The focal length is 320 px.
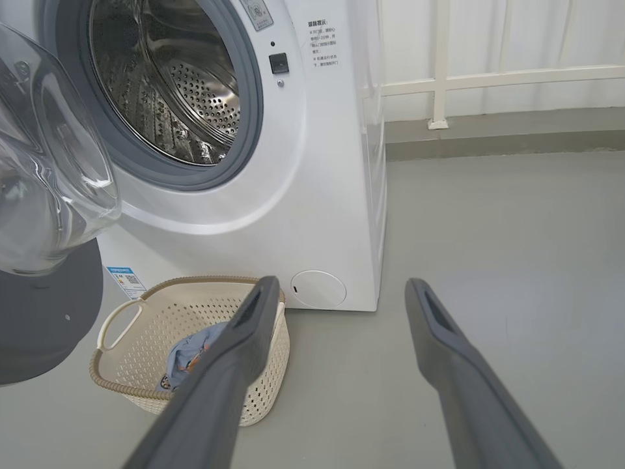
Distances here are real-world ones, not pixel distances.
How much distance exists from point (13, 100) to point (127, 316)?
37.3 cm

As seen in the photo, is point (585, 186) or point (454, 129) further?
point (454, 129)

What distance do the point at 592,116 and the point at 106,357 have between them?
144.0cm

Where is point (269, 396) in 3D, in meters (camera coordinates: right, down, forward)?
(-0.063, 0.238, 0.476)

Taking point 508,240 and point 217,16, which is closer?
point 217,16

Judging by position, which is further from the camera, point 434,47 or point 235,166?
point 434,47

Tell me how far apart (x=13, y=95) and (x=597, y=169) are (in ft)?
4.01

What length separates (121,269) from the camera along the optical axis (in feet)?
2.26

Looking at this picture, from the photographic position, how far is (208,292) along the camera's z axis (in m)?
0.61

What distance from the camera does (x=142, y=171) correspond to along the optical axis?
525 millimetres

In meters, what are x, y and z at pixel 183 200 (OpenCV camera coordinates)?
(-0.217, -0.058, 0.554)

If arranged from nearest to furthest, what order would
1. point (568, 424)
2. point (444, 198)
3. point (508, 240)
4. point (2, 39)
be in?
point (2, 39) → point (568, 424) → point (508, 240) → point (444, 198)

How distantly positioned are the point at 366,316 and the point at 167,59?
636 mm

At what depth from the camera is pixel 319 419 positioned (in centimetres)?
47.1

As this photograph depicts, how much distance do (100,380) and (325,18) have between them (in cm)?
54.3

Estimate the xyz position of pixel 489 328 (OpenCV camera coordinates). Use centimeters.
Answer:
(30.0, 16.0, 52.9)

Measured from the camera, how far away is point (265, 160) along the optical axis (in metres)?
0.47

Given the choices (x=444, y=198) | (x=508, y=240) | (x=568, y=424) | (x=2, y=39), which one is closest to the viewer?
(x=2, y=39)

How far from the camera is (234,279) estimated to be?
580 mm

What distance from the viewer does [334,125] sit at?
0.39 metres

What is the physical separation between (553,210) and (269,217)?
2.287 ft

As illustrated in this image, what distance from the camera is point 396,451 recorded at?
415 millimetres

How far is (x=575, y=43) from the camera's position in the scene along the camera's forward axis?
0.87 metres
